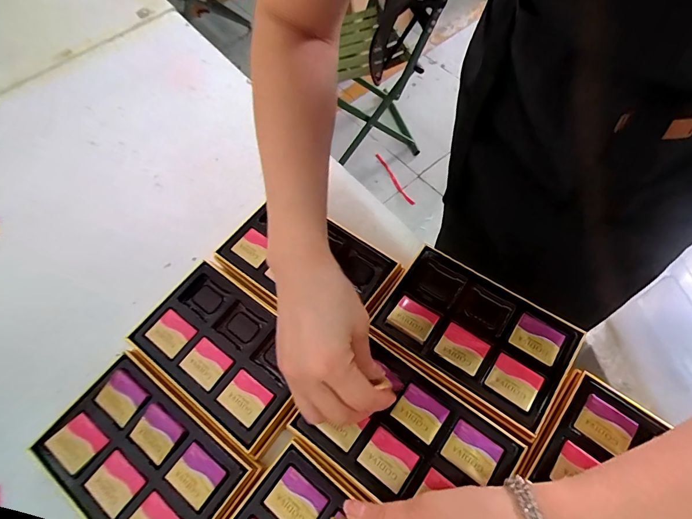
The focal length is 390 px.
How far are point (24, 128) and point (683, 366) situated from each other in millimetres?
1054

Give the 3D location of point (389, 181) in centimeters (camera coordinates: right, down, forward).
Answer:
(16.2, -28.2, 139.4)

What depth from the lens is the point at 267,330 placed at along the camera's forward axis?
36.2 centimetres

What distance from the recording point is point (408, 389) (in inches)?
12.45

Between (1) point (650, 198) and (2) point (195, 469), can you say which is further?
(1) point (650, 198)

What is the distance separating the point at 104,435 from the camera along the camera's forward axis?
1.138ft

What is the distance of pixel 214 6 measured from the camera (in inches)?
74.08

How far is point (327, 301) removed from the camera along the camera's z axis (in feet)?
0.857

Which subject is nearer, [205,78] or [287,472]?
[287,472]

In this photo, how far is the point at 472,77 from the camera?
0.459 metres

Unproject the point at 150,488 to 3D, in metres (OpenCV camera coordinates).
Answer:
(-0.150, 0.179, 0.318)

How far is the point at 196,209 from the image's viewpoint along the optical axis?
487mm

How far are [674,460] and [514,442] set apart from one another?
4.73 inches

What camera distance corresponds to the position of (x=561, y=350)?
1.030ft

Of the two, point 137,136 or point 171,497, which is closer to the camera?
point 171,497

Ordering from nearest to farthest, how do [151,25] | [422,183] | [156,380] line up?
[156,380] < [151,25] < [422,183]

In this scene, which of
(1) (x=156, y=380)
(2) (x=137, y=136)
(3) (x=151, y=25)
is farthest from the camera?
(3) (x=151, y=25)

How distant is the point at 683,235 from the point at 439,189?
3.167 ft

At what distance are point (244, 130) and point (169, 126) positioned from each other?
0.352 ft

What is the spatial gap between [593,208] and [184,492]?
460 mm

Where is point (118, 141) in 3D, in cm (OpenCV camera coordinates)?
(-30.0, -15.6, 54.7)

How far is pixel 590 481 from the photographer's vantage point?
0.633 feet
